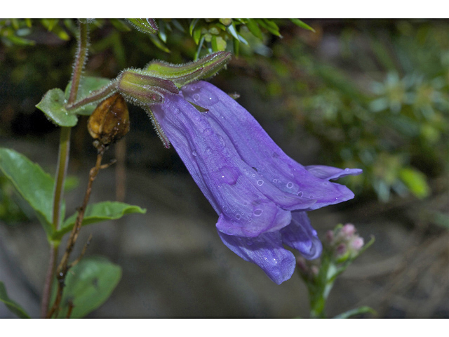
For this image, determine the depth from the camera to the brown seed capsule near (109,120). 3.2 inches
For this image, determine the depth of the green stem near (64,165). 3.6 inches
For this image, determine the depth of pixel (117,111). 3.2 inches
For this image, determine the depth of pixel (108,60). 5.1 inches
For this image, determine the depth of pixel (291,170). 3.2 inches
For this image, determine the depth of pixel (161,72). 3.3 inches
